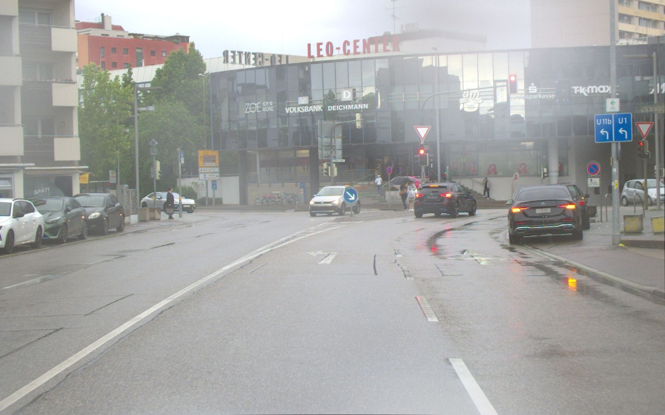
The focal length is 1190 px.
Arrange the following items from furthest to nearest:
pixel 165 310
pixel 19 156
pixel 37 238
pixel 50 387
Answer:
pixel 19 156, pixel 37 238, pixel 165 310, pixel 50 387

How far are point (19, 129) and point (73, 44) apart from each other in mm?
14015

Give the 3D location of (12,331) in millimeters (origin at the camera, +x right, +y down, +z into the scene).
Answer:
(-3362, 1351, 12574)

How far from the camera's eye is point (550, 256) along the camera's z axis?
25.4 meters

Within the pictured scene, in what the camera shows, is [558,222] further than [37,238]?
No

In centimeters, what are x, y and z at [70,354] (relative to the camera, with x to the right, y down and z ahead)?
(-232, 135, 1060)

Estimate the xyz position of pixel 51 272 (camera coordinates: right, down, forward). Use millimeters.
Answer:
(-5320, 1317, 22680)

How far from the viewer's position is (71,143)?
60.1 meters

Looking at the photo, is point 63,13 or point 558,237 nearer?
point 558,237

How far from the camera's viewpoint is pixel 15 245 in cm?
3097

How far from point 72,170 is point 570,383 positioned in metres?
52.5

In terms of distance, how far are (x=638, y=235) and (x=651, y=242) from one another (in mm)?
5270

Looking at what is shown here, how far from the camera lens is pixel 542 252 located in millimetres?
26662

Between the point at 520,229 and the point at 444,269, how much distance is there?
7.44 metres

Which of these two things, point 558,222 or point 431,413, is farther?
point 558,222

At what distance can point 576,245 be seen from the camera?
27.8 meters

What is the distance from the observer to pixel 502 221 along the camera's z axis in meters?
27.0

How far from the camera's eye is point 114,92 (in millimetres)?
72183

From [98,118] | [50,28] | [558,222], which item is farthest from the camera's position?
[98,118]

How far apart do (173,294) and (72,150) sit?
148ft

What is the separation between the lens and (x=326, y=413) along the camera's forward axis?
7.99 m

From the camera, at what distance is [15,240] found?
30831 millimetres

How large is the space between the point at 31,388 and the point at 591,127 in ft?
65.6
